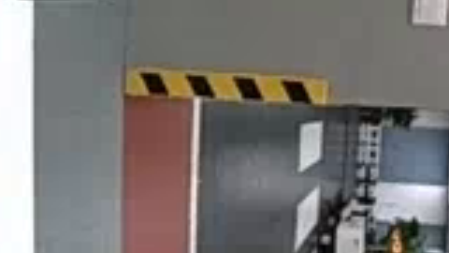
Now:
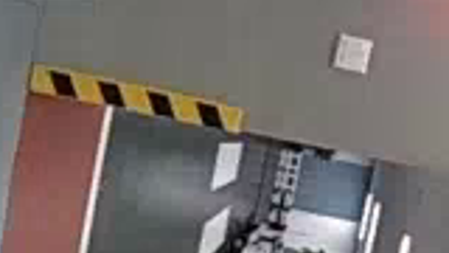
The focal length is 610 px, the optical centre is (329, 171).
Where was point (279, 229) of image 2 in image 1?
[369, 202]
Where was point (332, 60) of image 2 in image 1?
[410, 17]
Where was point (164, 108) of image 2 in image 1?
[251, 91]
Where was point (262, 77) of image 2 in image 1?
[342, 46]
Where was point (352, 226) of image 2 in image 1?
[440, 191]
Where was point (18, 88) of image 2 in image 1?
[115, 93]
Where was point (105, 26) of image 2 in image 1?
[184, 21]
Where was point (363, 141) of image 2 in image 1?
out of view
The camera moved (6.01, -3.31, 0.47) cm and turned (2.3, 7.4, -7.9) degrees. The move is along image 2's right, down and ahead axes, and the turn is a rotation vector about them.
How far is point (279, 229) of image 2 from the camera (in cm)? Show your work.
Match in image 1: (369, 202)
Lens distortion: small
Without the rotation = (369, 202) rotated by (-2.3, -7.4, 7.9) degrees = (284, 226)
Shift in x = 284 - 279 = 5 px, too small to triangulate
Depth by eye ≈ 716.7 cm
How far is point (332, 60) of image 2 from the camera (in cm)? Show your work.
Match in image 1: (410, 17)
Lens distortion: small
Without the rotation = (410, 17) rotated by (-2.3, -7.4, 7.9) degrees = (349, 51)
Shift in x = 349 - 332 = 17 px
Pixels from centre = 349 - 329 = 20 px
Depth = (focal length × move right - pixels from centre × move ahead) / shift = (610 × 6.01 - 20 × 0.47) / 17 = (3666.1 - 9.4) / 17 = 3656.7 / 17 = 215.1 cm
